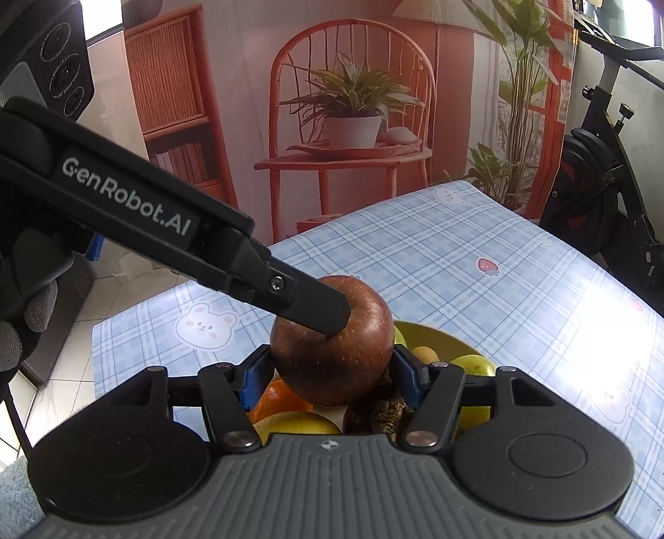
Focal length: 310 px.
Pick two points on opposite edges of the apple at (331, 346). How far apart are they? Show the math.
Physical size ≈ 5.4 cm
Edges: (288, 386), (383, 300)
Size in the image = sqrt((383 - 288)^2 + (386 - 300)^2) = 128 px
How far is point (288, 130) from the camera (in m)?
0.68
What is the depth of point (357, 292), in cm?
12.8
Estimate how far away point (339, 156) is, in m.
0.73
